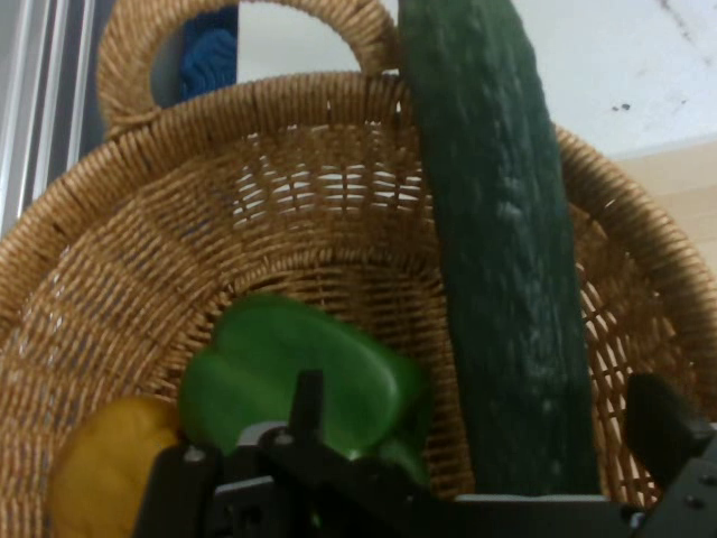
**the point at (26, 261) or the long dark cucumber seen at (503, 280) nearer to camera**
the long dark cucumber seen at (503, 280)

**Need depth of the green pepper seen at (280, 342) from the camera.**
21.9 centimetres

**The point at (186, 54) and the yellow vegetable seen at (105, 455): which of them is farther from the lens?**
the point at (186, 54)

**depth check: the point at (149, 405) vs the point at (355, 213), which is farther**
the point at (355, 213)

